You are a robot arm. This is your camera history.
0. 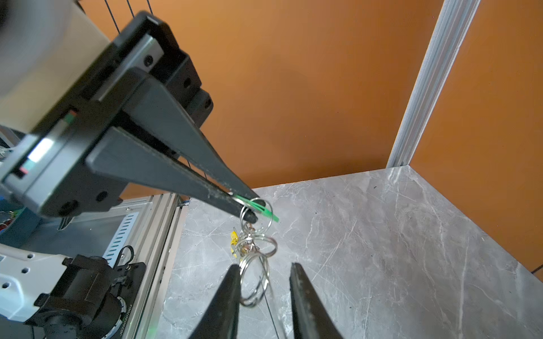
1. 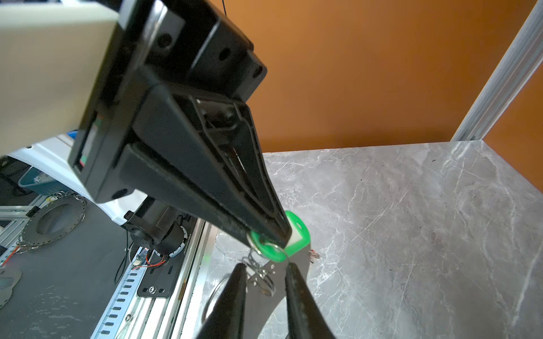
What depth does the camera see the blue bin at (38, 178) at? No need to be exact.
Looks like 591 millimetres.
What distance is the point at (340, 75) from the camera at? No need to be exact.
The depth is 472 millimetres.
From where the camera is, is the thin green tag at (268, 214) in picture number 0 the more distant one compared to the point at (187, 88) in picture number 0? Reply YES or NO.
NO
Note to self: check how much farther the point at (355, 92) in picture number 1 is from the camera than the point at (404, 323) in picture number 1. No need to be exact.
It's 204 millimetres farther away.
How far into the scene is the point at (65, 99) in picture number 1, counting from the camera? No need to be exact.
72 millimetres.
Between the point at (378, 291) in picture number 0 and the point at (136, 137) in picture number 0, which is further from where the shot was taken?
The point at (378, 291) in picture number 0 is deeper.
